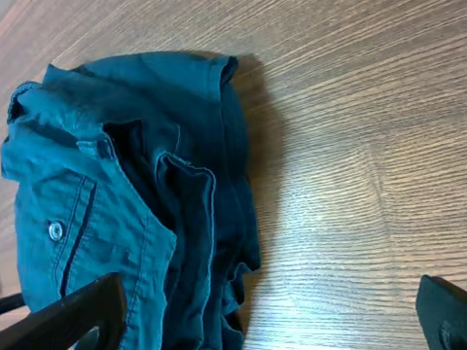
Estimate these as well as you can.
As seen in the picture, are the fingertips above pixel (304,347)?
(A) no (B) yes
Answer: (B)
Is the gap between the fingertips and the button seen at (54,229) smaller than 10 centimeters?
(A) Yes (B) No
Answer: (B)
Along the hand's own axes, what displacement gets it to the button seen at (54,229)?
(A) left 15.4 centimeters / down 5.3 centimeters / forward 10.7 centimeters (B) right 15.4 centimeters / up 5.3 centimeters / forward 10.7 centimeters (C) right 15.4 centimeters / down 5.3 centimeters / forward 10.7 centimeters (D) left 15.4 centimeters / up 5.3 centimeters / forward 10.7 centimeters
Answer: (A)
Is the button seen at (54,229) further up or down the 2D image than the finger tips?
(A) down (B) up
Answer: (B)
